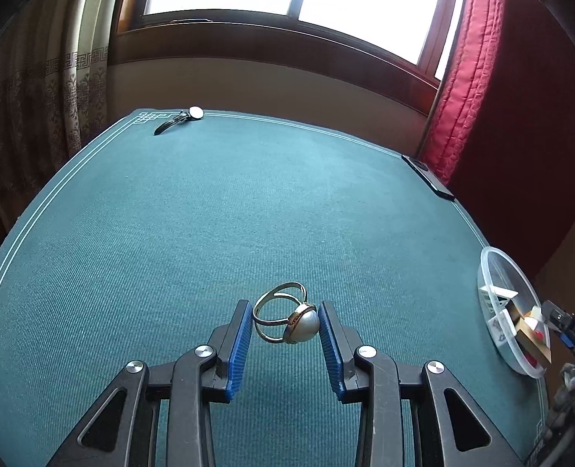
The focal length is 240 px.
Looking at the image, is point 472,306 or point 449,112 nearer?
point 472,306

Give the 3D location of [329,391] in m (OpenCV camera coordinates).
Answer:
(0.028, 0.104, 0.128)

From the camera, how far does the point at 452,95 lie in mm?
451

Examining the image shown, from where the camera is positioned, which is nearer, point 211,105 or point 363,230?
point 363,230

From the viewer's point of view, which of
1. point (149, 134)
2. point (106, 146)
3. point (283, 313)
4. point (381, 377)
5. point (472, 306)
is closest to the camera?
point (381, 377)

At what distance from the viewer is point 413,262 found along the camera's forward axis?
0.795 feet

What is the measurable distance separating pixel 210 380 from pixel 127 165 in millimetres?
304

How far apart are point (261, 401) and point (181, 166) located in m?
0.27

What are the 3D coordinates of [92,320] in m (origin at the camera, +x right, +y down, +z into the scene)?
(-0.140, 0.060, 0.116)

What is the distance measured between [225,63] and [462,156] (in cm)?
67.5

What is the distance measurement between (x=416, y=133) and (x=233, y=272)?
2.557ft

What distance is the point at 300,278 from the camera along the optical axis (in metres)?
0.19

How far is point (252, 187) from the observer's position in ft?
0.87

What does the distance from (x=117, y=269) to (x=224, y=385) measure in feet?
0.49

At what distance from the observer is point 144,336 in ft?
0.41

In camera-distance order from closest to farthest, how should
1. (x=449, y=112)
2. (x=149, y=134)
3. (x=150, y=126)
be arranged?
(x=149, y=134) → (x=150, y=126) → (x=449, y=112)

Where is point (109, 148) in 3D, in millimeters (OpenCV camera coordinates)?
(-281, -141, 278)

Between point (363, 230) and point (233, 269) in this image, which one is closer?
point (233, 269)

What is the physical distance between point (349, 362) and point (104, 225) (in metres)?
0.23

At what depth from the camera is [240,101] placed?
0.59m

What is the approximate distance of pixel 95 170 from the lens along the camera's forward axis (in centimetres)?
23.3

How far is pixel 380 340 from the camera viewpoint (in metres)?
0.16

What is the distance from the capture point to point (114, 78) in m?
0.47
